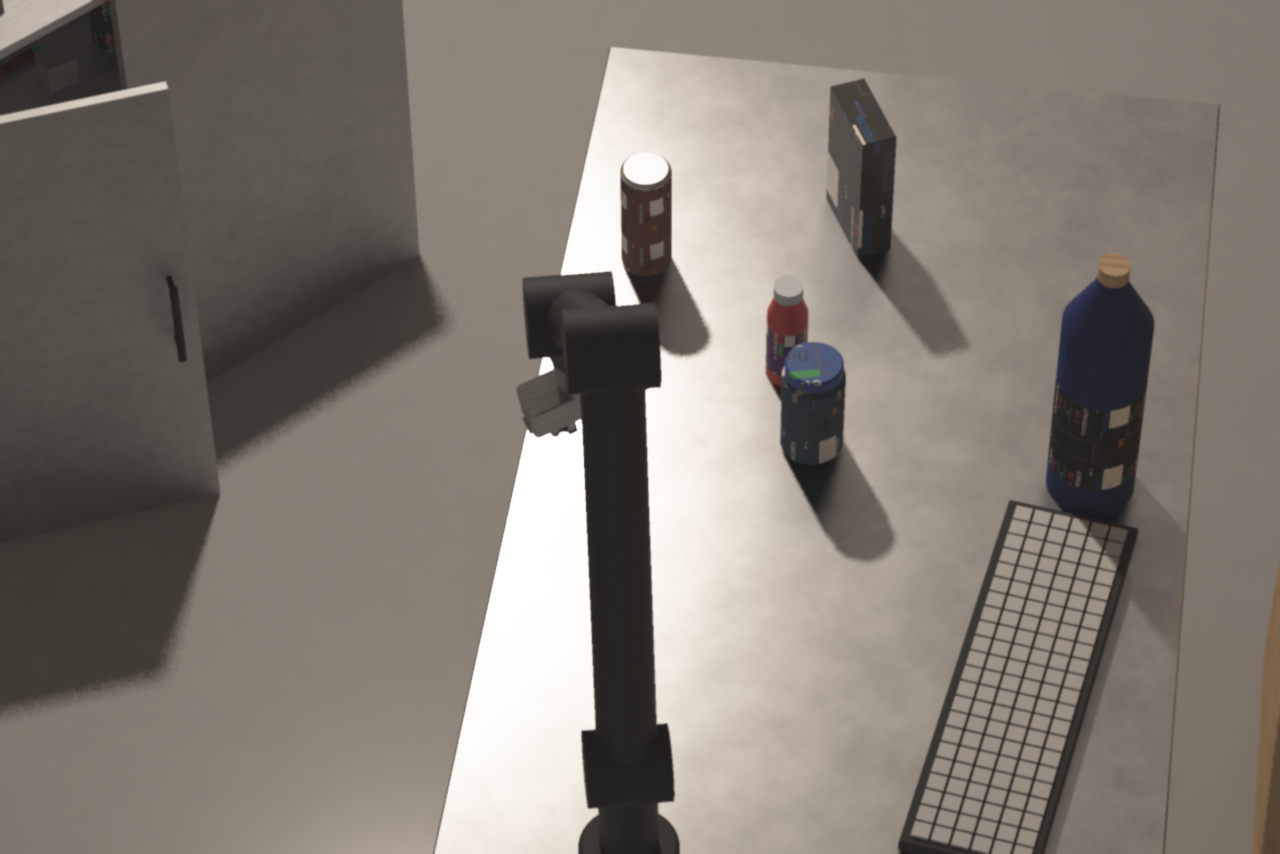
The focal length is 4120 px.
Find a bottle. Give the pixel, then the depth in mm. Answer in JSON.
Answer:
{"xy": [785, 324], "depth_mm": 4105}

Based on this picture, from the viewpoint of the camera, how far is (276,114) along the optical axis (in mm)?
5220

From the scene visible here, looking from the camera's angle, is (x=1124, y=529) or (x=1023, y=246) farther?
(x=1023, y=246)

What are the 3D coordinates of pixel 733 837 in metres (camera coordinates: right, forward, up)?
(0.086, 3.799, -0.379)

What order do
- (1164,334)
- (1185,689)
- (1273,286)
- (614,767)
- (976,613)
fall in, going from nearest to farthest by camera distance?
1. (614,767)
2. (976,613)
3. (1164,334)
4. (1185,689)
5. (1273,286)

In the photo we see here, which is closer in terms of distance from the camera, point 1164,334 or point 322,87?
point 1164,334

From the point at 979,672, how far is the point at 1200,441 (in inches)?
60.61

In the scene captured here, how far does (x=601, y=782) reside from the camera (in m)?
3.63

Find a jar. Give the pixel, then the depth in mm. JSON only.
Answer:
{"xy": [812, 403], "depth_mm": 4026}

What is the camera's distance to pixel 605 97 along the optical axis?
445.6cm

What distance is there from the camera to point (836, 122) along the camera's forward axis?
4239 millimetres

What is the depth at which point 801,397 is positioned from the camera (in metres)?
4.03

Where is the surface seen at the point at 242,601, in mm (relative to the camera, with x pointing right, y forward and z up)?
(-502, 5205, -221)

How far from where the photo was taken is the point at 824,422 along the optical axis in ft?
13.29

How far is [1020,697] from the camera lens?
388.4cm

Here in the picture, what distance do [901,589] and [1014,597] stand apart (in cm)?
11.1

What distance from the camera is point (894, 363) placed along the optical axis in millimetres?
4193

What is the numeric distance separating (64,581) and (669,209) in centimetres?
133.1

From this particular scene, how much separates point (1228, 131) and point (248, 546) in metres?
1.52
